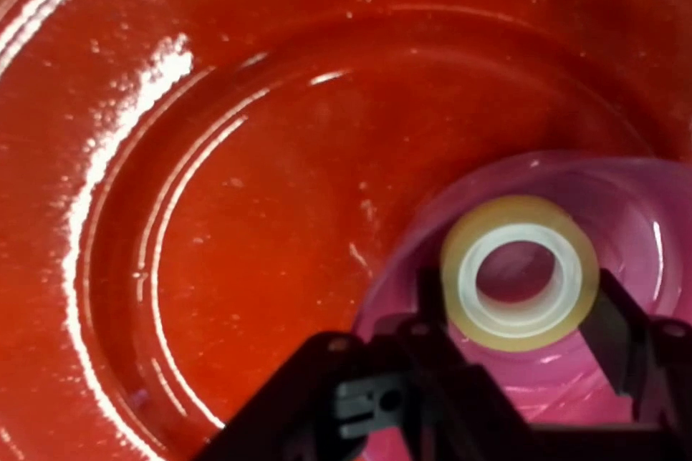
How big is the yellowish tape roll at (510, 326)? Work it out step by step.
Real size ≈ 4.6 cm
Edges: (443, 285), (597, 260)
Apparent size = √((597 − 443)² + (285 − 260)²) = 156 px
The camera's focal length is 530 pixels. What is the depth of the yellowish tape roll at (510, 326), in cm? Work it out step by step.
Distance = focal length × real size / apparent size = 530 × 4.6 / 156 = 15.6 cm
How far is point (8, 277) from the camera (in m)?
0.141
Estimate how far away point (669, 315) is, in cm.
17.8
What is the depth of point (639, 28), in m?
0.142
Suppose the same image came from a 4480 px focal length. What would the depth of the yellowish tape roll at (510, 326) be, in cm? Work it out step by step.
Distance = focal length × real size / apparent size = 4480 × 4.6 / 156 = 132.1 cm
